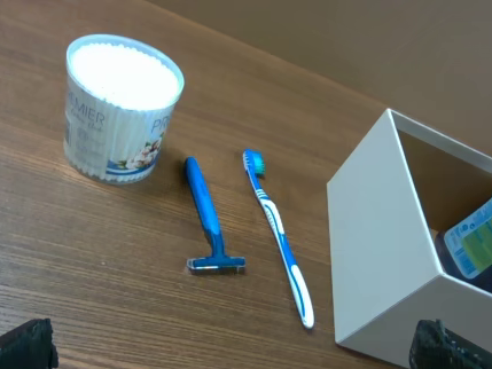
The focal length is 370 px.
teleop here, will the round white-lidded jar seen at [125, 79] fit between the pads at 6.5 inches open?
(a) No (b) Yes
(b) Yes
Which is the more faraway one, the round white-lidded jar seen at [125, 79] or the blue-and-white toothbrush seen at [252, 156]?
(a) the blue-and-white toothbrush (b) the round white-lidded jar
(a) the blue-and-white toothbrush
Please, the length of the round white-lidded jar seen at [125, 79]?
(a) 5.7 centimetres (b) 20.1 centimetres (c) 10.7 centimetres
(c) 10.7 centimetres
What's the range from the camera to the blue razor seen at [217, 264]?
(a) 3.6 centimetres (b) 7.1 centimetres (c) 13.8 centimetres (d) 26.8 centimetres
(d) 26.8 centimetres
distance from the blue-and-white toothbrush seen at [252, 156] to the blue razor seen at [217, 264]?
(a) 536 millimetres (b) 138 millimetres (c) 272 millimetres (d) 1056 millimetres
(b) 138 millimetres
